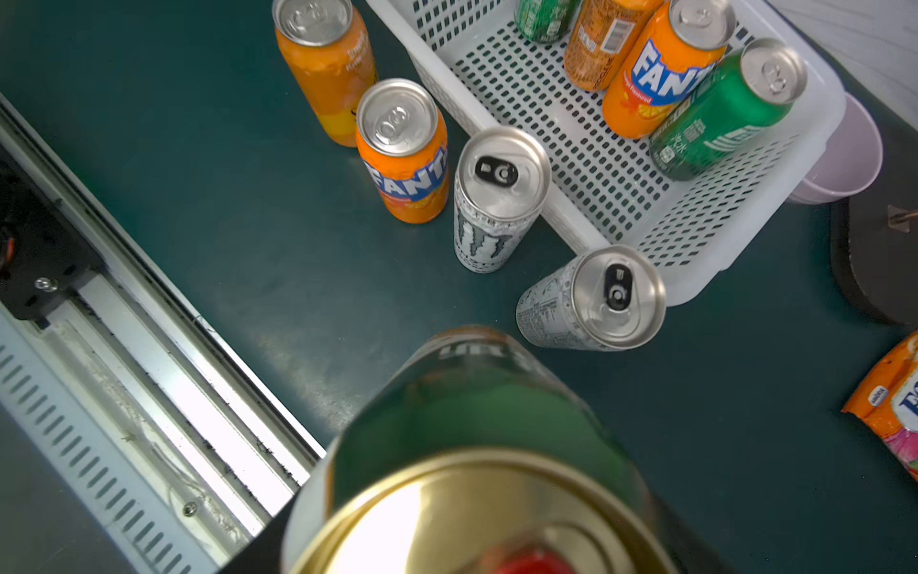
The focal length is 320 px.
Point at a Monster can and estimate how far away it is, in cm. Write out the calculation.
Location: (496, 198)
Opposite edges: (453, 188), (540, 213)
Size in the image = sqrt((540 - 453)^2 + (213 - 188)^2) = 91 px
True size ≈ 5.2 cm
Distance = focal length * true size / size in the image = 320 * 5.2 / 91 = 18.3 cm
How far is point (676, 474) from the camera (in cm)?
30.7
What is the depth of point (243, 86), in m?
0.34
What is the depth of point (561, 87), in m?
0.37
